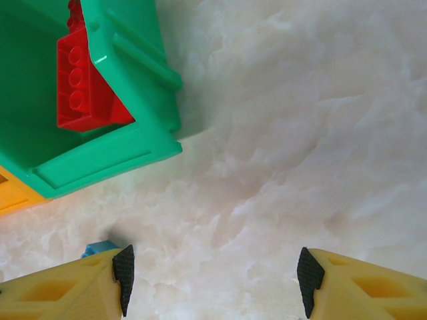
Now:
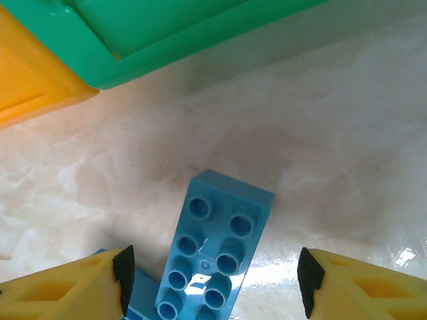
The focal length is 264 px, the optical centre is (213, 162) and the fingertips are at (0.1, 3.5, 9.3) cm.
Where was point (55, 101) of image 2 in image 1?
[34, 203]
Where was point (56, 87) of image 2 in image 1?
[32, 198]
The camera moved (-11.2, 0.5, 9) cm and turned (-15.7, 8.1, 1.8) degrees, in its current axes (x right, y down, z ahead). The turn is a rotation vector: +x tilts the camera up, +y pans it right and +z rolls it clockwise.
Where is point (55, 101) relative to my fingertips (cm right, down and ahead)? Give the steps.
In image 1: (34, 203)
Lens distortion: too large to triangulate
Depth by eye ≈ 9.4 cm
Right of the camera = (x - centre x) · depth / focal length = (55 - 213) · 9.4 / 264 = -5.6 cm
Down from the camera = (y - centre y) · depth / focal length = (101 - 162) · 9.4 / 264 = -2.2 cm
Offset = (right, down, depth) - fingertips = (-5.6, -2.2, 9.4) - (0.1, 3.5, 9.3) = (-5.7, -5.7, 0.1) cm
Would the fingertips close on that exact spot? no
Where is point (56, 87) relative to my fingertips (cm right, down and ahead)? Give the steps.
In image 1: (32, 198)
Lens distortion: too large to triangulate
Depth by eye ≈ 8.9 cm
Right of the camera = (x - centre x) · depth / focal length = (56 - 213) · 8.9 / 264 = -5.3 cm
Down from the camera = (y - centre y) · depth / focal length = (87 - 162) · 8.9 / 264 = -2.5 cm
Offset = (right, down, depth) - fingertips = (-5.3, -2.5, 8.9) - (0.1, 3.5, 9.3) = (-5.4, -6.0, -0.4) cm
Would the fingertips close on that exact spot? no
